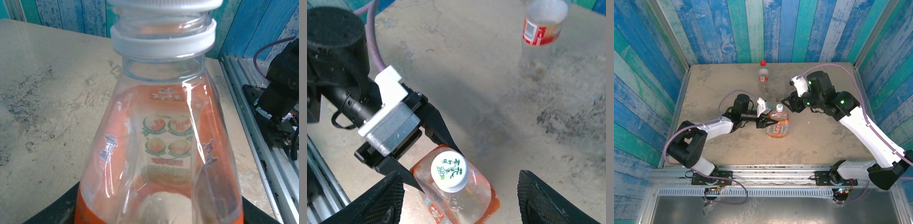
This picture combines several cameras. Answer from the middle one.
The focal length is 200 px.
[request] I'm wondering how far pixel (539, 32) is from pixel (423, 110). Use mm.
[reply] Straight line: 224 millimeters.
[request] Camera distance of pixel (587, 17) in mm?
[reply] Around 488 millimeters.
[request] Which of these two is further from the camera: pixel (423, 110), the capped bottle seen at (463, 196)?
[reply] Pixel (423, 110) is the more distant one.
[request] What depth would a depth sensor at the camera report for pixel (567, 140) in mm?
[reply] That's 378 millimeters.
